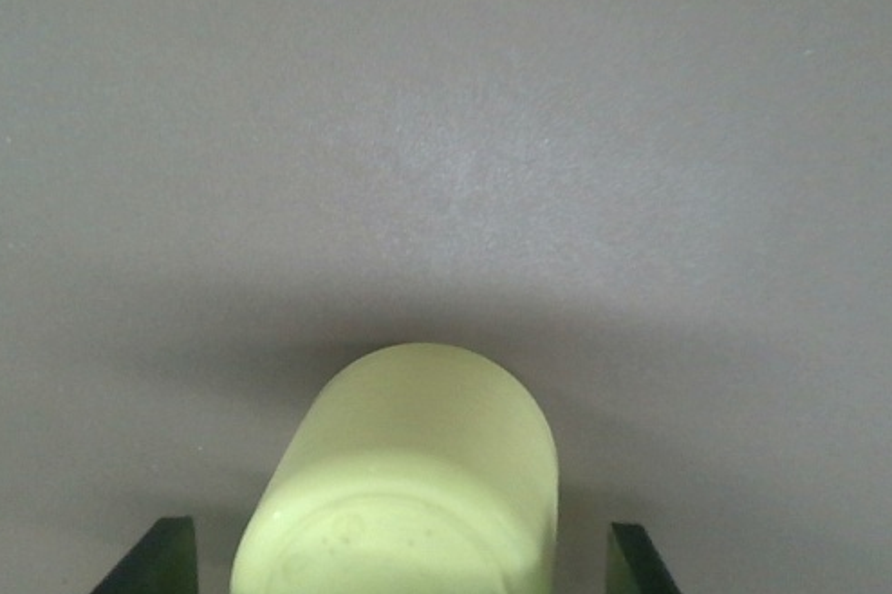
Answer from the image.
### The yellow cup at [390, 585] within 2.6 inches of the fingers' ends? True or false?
true

